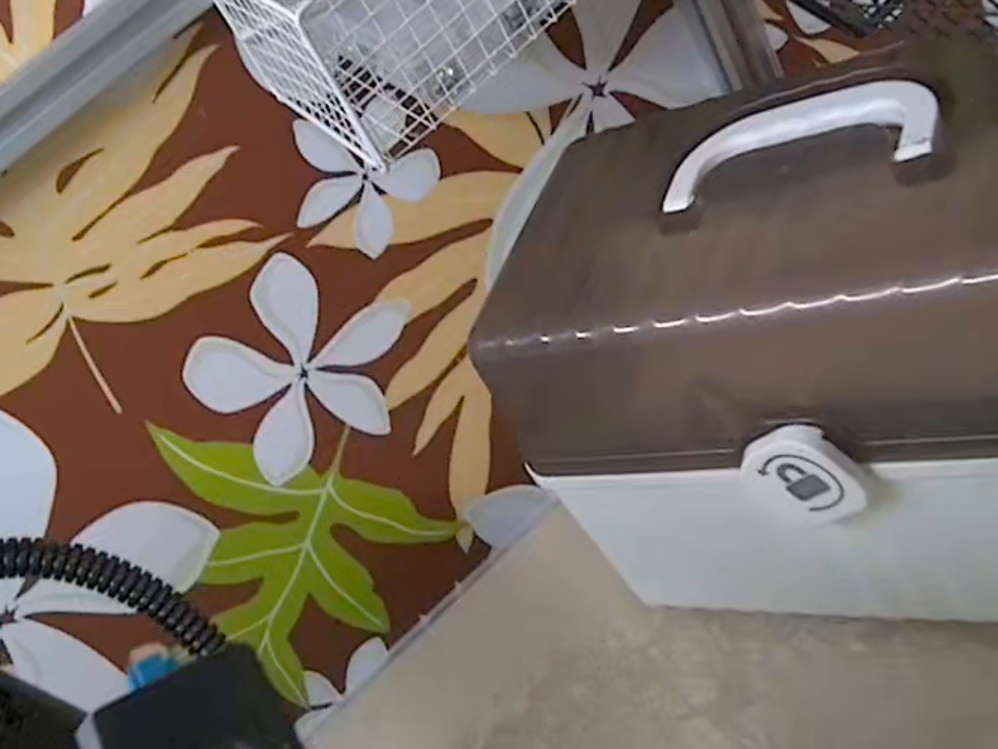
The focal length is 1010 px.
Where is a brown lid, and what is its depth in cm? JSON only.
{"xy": [992, 296], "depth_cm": 35.7}
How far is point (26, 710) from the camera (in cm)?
23.7
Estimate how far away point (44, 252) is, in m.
0.575
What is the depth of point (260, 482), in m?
0.682
